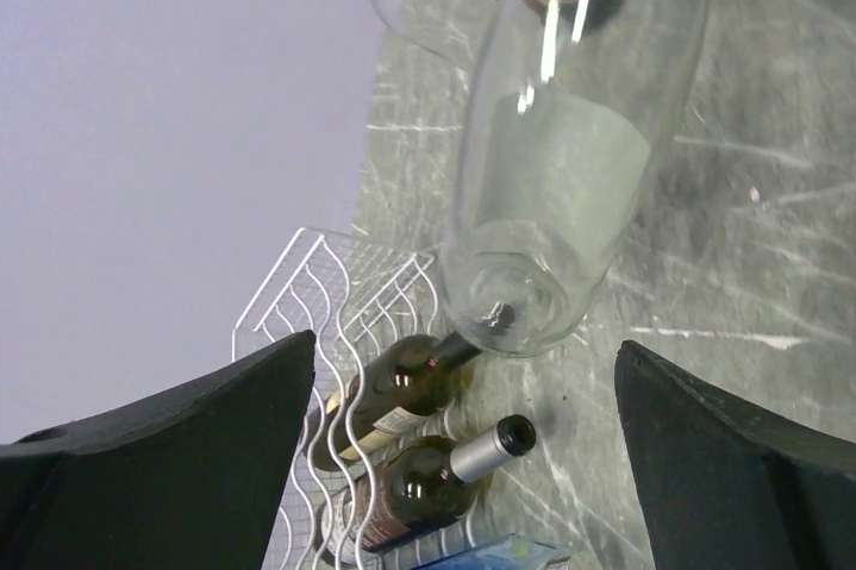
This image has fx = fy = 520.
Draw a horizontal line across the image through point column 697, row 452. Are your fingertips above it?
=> yes
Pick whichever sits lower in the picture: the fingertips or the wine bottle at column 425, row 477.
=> the wine bottle at column 425, row 477
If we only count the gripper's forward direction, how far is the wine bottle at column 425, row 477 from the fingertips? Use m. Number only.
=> 0.059
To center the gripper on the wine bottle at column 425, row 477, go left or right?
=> left
